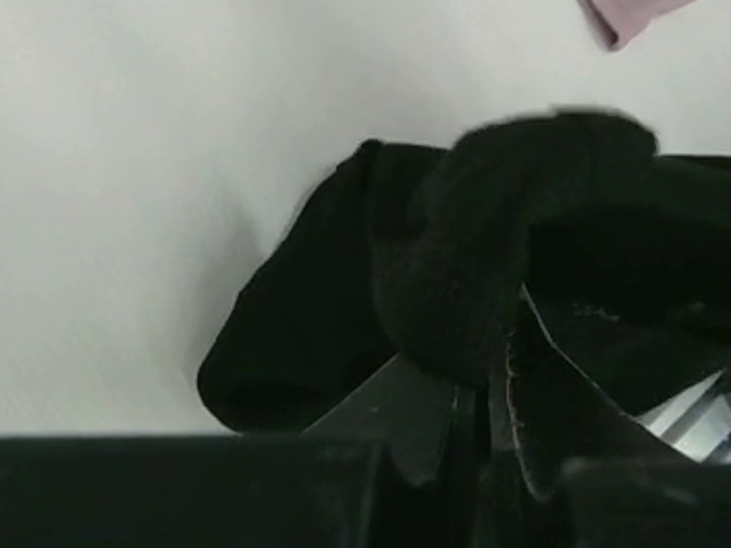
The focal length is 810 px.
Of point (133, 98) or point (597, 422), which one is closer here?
point (597, 422)

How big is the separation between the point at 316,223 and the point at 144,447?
33.4 centimetres

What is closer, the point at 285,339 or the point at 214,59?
the point at 285,339

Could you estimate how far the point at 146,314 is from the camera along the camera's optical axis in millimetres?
375

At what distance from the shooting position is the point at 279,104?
41.0cm

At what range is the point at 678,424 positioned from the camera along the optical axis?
46.6cm

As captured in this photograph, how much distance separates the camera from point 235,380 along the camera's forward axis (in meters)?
0.323

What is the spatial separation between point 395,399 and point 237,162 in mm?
321

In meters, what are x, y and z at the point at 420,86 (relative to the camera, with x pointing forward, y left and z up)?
(0.439, -0.030, 0.103)

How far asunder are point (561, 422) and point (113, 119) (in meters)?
0.339

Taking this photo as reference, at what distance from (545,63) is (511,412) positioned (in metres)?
0.421

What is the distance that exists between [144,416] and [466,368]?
0.294 metres

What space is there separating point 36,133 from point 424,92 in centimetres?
19.2

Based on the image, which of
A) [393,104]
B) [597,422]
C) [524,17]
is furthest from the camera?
[524,17]

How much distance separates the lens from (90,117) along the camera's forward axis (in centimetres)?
37.8

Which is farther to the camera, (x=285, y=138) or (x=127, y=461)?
(x=285, y=138)

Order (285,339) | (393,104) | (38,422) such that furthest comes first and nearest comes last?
(393,104)
(38,422)
(285,339)

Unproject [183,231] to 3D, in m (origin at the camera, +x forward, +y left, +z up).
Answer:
(0.385, 0.082, 0.020)

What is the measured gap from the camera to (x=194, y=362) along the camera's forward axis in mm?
379

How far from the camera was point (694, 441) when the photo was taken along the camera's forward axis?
46.9cm

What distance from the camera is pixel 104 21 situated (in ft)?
1.267

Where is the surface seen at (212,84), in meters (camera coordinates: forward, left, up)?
(0.400, 0.073, 0.093)

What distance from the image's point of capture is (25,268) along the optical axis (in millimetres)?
361
